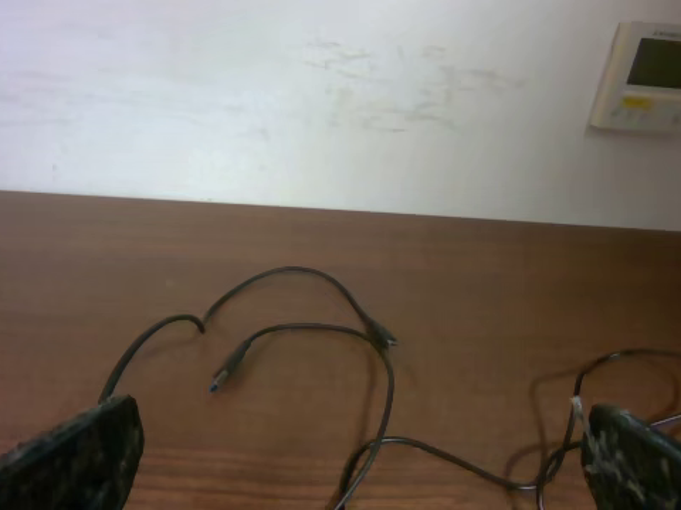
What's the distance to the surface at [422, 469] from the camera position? Approx. 28.3 cm
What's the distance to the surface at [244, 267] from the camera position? Approx. 48.5 cm
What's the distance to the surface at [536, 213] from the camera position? Approx. 65.0 cm
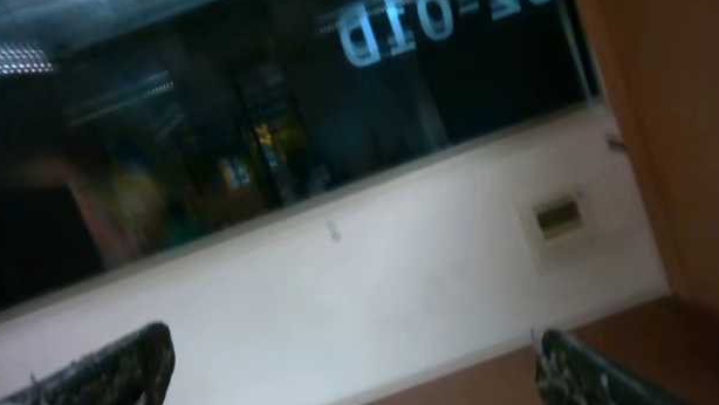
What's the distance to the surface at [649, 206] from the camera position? Approx. 71.0 cm
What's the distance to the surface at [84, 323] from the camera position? Approx. 71.8 cm
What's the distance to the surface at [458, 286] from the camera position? Approx. 74.8 cm
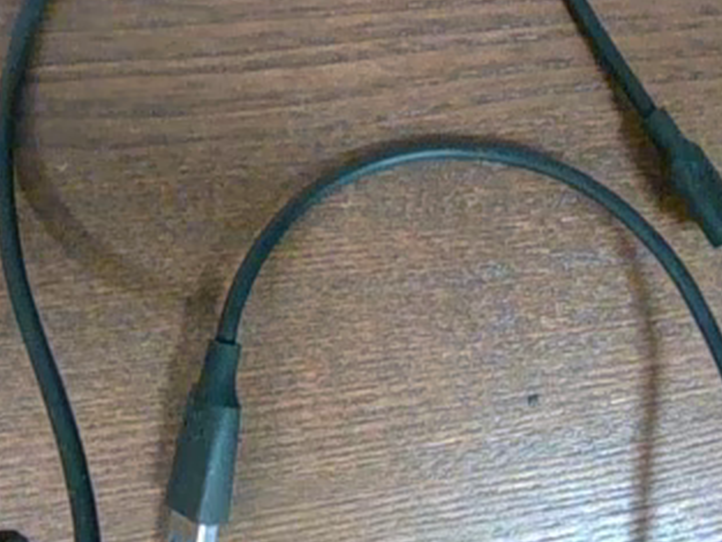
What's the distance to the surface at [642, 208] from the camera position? Approx. 18.1 cm
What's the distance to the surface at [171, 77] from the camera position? Approx. 16.8 cm
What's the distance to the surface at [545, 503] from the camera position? Approx. 17.5 cm
